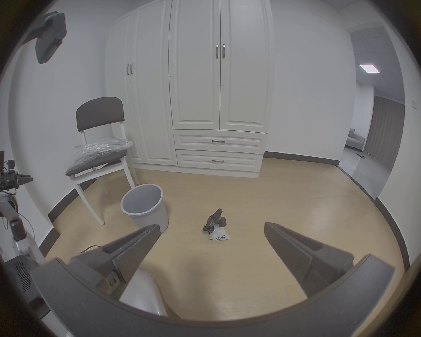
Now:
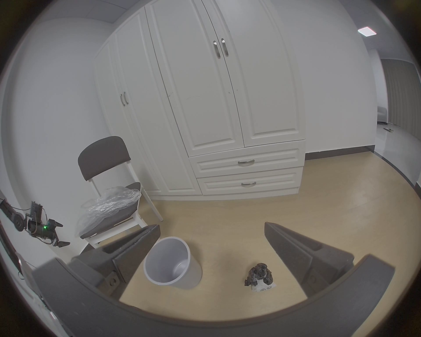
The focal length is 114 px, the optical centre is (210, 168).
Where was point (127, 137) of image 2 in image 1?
[124, 102]
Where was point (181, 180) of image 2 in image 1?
[162, 149]
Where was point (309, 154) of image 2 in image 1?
[274, 153]
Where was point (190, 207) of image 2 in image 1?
[165, 175]
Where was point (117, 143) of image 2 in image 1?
[116, 103]
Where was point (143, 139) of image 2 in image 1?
[137, 107]
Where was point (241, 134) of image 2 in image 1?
[219, 119]
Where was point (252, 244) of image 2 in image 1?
[213, 206]
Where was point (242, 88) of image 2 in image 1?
[227, 85]
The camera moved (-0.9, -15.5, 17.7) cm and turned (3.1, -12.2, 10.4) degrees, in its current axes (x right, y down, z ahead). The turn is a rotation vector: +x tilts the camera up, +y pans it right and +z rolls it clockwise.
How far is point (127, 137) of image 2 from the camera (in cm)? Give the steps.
Match in image 1: (124, 102)
Lens distortion: too large to triangulate
Estimated depth ~ 86.5 cm
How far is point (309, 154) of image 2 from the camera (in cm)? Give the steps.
Match in image 1: (274, 153)
Lens distortion: too large to triangulate
Estimated depth ~ 107.0 cm
